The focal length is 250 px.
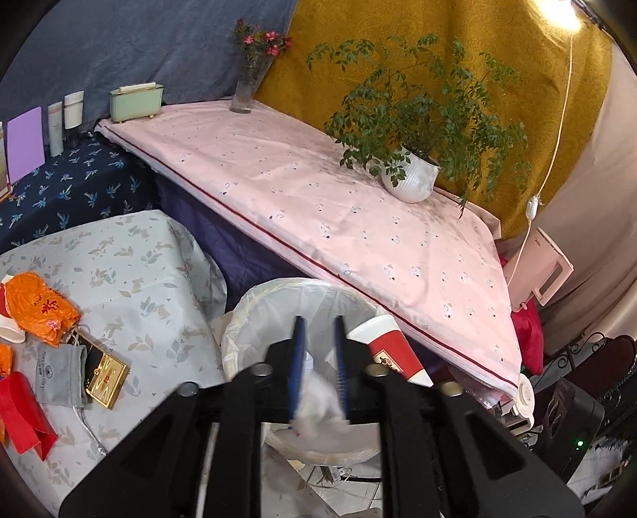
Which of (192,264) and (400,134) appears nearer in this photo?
(192,264)

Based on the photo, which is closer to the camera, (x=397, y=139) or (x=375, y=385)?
(x=375, y=385)

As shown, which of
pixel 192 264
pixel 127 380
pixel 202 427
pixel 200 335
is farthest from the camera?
pixel 192 264

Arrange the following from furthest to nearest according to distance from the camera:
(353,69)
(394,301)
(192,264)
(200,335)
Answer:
1. (353,69)
2. (192,264)
3. (394,301)
4. (200,335)

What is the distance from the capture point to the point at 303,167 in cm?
58.1

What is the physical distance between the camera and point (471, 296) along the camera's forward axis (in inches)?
17.14

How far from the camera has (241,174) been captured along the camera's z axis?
452mm

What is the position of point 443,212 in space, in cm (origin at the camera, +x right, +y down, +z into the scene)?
(40.5, -15.2, 71.9)

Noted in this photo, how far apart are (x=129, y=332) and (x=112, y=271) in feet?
0.330

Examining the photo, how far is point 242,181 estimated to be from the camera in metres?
0.411

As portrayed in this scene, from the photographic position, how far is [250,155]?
551mm

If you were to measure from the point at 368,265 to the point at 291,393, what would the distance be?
0.317m

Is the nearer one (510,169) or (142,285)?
(142,285)

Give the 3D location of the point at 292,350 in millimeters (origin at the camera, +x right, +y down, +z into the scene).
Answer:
(-12, 39, 98)

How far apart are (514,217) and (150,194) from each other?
1.225m

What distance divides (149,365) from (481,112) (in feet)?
2.548

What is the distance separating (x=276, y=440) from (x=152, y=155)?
1.903 feet

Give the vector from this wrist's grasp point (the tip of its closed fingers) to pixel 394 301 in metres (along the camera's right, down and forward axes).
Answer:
(0.109, 0.028, 0.212)

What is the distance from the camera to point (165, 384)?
188 millimetres

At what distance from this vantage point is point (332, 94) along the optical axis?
0.808 metres

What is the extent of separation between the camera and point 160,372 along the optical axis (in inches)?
7.64

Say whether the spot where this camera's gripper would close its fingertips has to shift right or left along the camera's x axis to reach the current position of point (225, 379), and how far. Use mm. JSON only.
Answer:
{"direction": "left", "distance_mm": 99}

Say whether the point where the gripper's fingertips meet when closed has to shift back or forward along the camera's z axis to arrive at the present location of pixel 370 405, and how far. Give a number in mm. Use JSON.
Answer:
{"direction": "back", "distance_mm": 60}

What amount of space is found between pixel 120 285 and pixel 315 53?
0.614 m

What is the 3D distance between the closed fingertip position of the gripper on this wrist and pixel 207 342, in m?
0.181

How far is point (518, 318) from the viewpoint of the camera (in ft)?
1.838

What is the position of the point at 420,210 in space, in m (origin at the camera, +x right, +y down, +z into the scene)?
(0.286, -0.137, 0.648)
